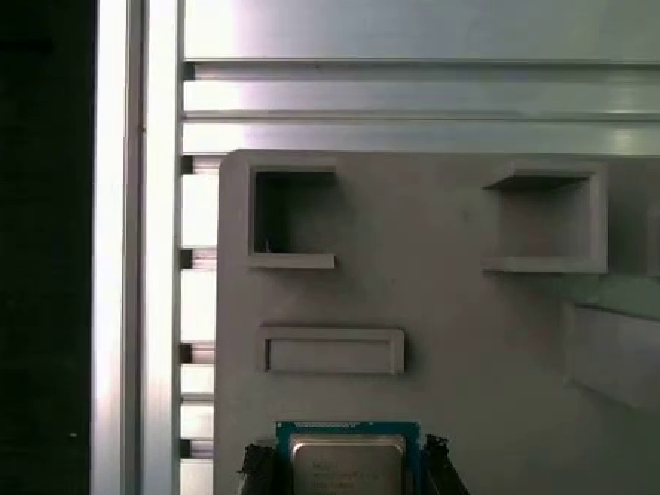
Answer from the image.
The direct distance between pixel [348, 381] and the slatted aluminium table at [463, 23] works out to 15.8 cm.
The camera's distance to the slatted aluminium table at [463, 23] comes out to 24.9 cm.
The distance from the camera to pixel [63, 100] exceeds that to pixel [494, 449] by 84.3 cm.
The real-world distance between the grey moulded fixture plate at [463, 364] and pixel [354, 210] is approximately 7.7 cm.
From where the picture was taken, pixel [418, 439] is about 15.4 cm away.
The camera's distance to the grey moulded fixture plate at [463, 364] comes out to 24.1 cm.
